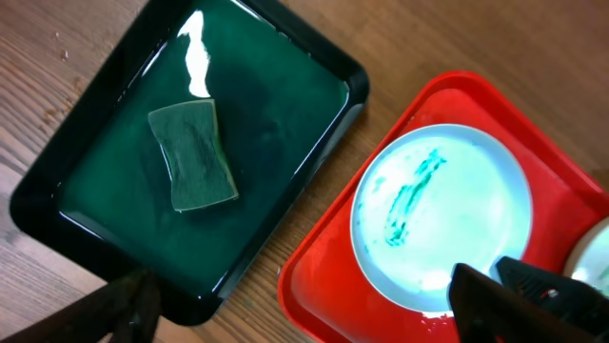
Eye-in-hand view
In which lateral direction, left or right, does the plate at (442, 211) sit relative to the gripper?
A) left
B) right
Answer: B
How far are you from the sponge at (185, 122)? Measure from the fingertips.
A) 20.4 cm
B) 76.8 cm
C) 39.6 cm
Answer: A
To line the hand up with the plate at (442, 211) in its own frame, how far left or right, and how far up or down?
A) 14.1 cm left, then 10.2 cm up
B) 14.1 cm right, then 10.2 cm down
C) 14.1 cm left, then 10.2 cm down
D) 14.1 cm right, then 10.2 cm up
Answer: B
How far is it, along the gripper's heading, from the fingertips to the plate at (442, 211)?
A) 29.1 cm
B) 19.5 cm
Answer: B
